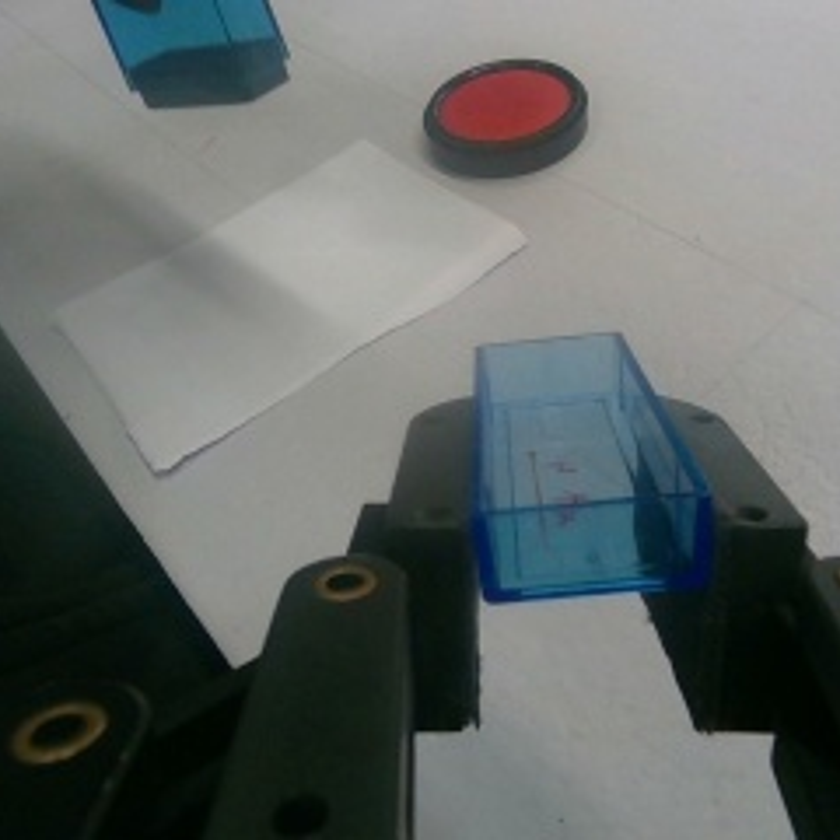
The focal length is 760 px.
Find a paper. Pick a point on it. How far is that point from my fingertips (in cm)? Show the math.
Where the fingertips would meet: at (551, 477), depth ≈ 11.2 cm
Paper: at (208, 334), depth ≈ 27.6 cm
Ahead = object depth - fingertip depth = 27.6 - 11.2 = 16.4 cm
Right of the fingertips ≈ -11.2 cm
Down from the fingertips ≈ -4.0 cm
Distance = √(ahead² + right² + down²) = √(16.4² + (-11.2)² + (-4.0)²) = 20.3 cm
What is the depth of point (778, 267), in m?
0.254
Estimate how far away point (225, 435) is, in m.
0.247
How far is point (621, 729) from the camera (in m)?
0.175
